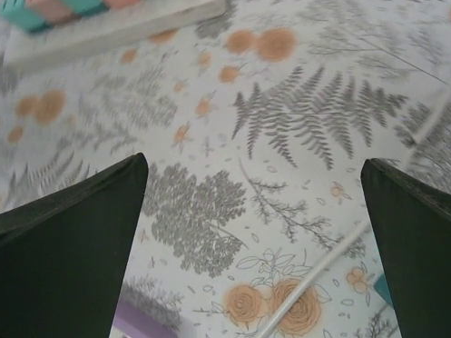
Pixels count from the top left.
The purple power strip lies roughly 22 cm from the fingertips.
